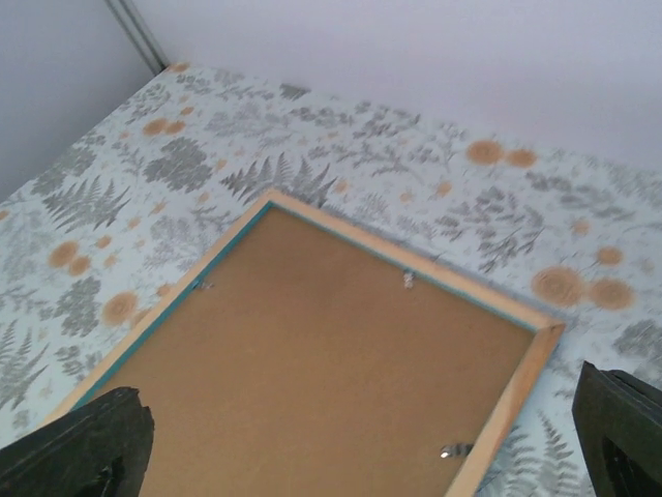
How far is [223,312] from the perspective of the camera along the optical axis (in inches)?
17.30

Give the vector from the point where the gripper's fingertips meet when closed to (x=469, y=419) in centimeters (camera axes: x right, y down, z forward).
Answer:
(9.7, 9.3, 23.0)

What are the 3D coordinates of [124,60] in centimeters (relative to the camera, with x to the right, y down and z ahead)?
(-36.1, -32.9, 79.3)

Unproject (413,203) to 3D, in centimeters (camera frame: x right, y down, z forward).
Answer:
(8.7, -4.8, 46.8)

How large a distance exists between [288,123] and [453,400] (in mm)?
426

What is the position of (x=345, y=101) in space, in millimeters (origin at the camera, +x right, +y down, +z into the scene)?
(21, -199, 605)

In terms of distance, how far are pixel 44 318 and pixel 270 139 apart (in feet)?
1.125

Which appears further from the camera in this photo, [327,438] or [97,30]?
[97,30]

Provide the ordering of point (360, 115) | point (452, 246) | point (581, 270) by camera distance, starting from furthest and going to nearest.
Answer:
point (360, 115) > point (452, 246) > point (581, 270)

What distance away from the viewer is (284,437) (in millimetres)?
354

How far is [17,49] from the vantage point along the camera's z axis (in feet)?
2.209

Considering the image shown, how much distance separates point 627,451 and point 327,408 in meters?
0.301

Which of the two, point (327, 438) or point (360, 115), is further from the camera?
point (360, 115)

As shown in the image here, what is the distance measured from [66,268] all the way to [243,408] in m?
0.327

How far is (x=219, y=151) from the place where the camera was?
2.014 feet

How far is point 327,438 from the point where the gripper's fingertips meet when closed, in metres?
0.274

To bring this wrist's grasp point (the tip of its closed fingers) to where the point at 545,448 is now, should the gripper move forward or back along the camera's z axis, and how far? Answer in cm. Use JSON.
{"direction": "forward", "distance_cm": 20.9}

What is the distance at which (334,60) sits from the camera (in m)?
0.569

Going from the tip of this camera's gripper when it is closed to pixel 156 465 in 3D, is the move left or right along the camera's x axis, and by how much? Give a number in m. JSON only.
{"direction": "left", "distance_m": 0.149}

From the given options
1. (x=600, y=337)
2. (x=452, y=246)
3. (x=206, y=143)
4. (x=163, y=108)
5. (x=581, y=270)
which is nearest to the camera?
(x=600, y=337)

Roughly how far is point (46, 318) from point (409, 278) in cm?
41.4

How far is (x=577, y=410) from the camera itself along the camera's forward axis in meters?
0.096

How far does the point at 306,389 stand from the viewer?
372mm

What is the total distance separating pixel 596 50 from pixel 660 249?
0.583 ft

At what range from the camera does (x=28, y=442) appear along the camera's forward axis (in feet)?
0.229

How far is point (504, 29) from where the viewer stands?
39.8cm

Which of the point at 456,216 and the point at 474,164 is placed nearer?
the point at 456,216
